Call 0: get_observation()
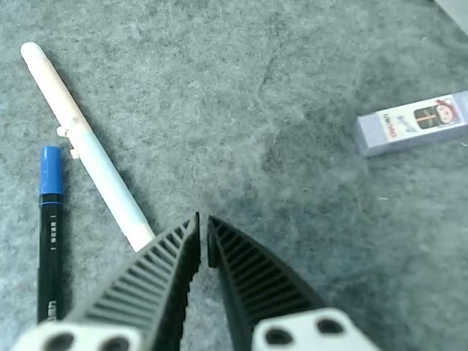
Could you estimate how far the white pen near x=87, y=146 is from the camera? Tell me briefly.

175 mm, roughly.

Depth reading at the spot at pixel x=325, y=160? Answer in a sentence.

I'd estimate 168 mm.

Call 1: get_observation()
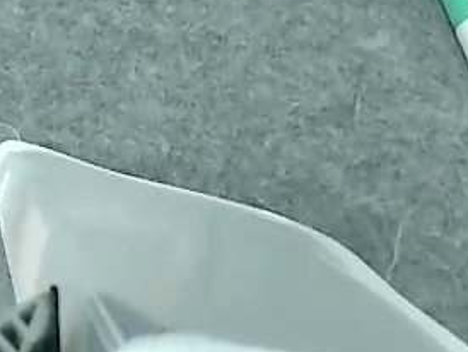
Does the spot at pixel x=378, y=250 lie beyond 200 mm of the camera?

Yes

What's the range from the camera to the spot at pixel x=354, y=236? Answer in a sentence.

It's 370 mm away.

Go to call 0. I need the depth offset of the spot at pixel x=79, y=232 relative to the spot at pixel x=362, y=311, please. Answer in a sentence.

I'd say 25 mm.

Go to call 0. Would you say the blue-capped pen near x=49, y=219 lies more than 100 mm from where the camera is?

Yes

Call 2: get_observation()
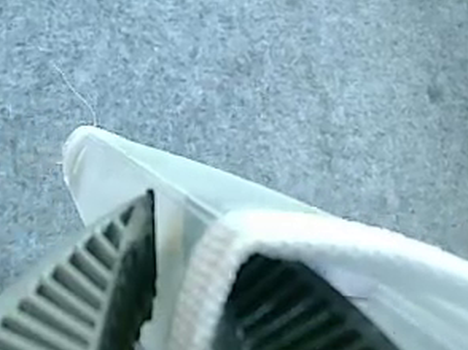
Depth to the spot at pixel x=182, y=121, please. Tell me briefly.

Approximately 423 mm.

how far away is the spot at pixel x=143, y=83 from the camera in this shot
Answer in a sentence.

That's 428 mm.

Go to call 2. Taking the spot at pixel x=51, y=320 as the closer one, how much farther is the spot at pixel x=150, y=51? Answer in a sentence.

The spot at pixel x=150, y=51 is 339 mm farther back.

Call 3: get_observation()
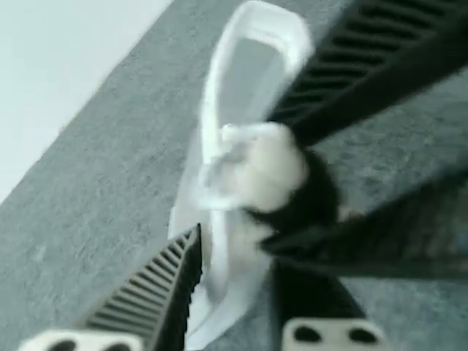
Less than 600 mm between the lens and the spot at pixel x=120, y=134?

Yes

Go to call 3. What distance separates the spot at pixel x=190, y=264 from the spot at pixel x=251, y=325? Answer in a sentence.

I get 177 mm.

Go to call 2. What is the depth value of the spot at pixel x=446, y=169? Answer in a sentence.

It's about 465 mm away.

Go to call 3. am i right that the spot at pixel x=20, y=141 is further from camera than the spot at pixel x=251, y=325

Yes

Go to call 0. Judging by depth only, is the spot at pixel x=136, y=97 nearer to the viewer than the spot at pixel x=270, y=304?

No

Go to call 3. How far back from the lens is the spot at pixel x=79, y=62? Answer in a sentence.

It's roughly 535 mm from the lens.

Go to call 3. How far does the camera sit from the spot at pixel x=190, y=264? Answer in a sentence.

The camera is 111 mm from the spot at pixel x=190, y=264.

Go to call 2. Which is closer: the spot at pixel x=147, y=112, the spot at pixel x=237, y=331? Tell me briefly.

The spot at pixel x=237, y=331.

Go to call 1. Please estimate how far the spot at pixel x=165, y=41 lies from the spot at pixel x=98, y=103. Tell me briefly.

~48 mm

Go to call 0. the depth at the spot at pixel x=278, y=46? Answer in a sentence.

It's 190 mm away.

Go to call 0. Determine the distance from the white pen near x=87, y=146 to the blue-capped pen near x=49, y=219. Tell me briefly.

Straight line: 42 mm.

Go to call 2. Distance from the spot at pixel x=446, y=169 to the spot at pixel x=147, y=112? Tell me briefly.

Roughly 197 mm.

